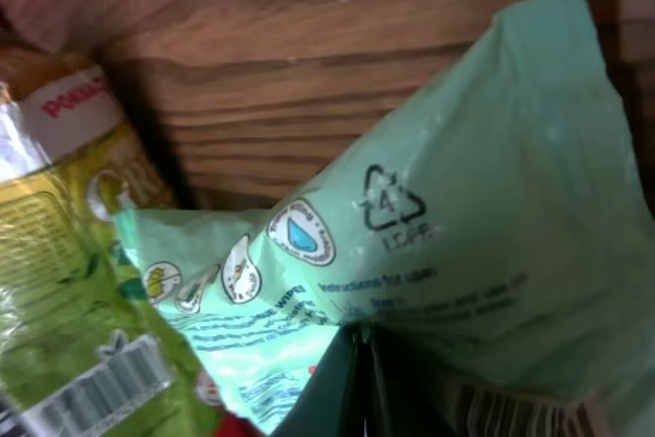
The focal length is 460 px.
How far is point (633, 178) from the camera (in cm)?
6.7
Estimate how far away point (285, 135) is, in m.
0.11
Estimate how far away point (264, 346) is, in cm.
10.5
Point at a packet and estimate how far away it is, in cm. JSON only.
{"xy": [467, 239], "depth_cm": 7.2}
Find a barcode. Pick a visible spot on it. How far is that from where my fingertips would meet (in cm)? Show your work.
Where the fingertips would meet: pixel (366, 348), depth ~ 9.5 cm
Barcode: pixel (495, 415), depth ~ 7.9 cm
Forward = object depth - fingertip depth = 7.9 - 9.5 = -1.6 cm
Right of the fingertips ~ 2.2 cm
Down from the fingertips ~ 0.6 cm
Straight-line distance = sqrt(forward**2 + right**2 + down**2) = sqrt((-1.6)**2 + 2.2**2 + 0.6**2) = 2.8 cm
